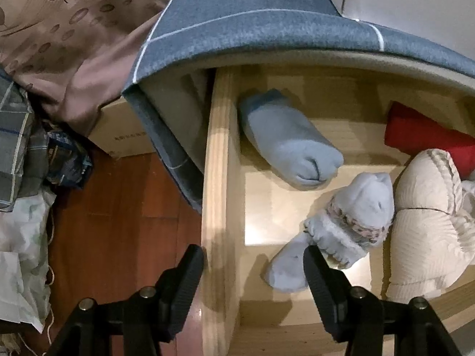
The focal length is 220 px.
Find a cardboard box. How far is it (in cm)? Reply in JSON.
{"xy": [122, 135], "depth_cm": 49.5}
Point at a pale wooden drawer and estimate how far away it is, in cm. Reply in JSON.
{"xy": [216, 192], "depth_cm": 13.9}
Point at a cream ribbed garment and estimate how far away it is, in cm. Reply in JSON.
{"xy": [426, 222], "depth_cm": 13.9}
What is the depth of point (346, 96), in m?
0.24
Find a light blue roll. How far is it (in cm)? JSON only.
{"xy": [288, 142], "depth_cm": 17.7}
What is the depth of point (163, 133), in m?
0.15
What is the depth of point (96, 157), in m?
0.63
